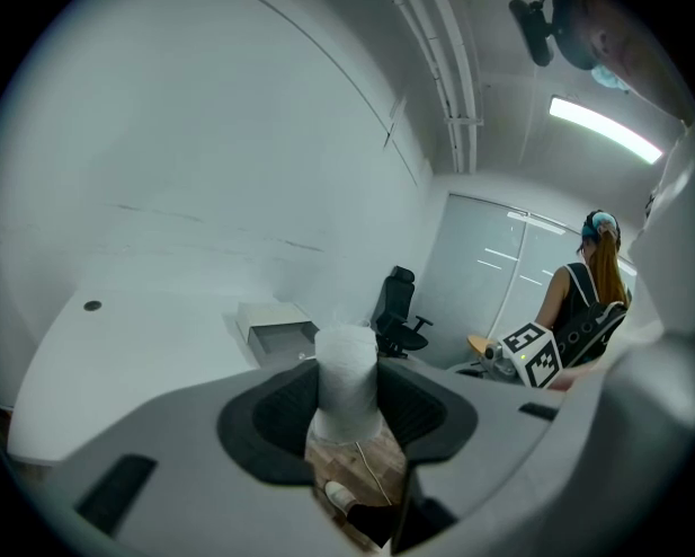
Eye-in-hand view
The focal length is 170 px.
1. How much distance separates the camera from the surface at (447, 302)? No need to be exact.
Roughly 215 cm.
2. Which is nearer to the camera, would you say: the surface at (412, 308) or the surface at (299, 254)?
The surface at (299, 254).
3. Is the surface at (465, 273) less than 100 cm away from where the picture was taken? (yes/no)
No.
